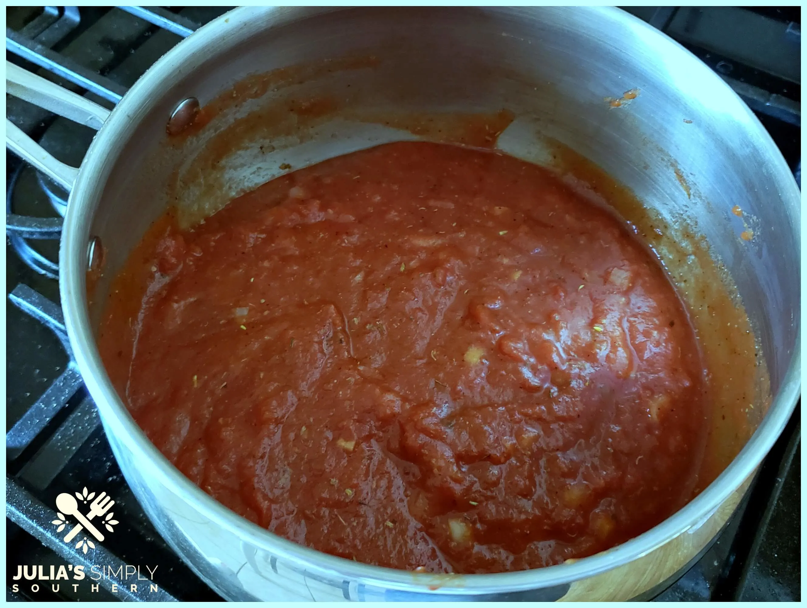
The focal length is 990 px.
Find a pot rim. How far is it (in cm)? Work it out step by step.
Location: (291, 549)
Edges: (65, 221), (732, 487)
Span in the image = √((732 - 65)² + (487 - 221)²) = 718 px
True span ≈ 16.9 cm
Depth = focal length · true span / span in the image = 990 · 16.9 / 718 = 23.3 cm
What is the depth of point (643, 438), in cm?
29.8
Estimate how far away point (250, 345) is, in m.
0.301
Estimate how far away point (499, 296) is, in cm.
31.7
